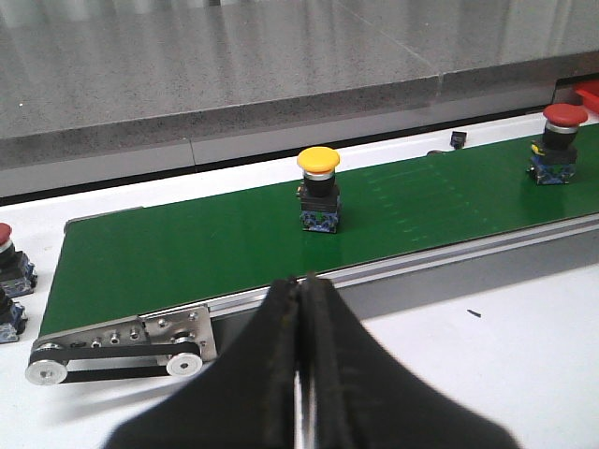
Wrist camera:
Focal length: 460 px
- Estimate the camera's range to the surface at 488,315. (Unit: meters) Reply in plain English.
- It's roughly 0.429 m from the lens.
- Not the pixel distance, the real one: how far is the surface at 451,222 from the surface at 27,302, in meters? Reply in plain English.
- Estimated: 0.433 m.
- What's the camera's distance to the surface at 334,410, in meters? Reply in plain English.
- About 0.067 m from the camera.
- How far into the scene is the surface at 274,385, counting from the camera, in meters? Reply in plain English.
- Roughly 0.069 m from the viewpoint.
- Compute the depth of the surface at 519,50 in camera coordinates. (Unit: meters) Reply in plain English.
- I'd estimate 0.731 m.
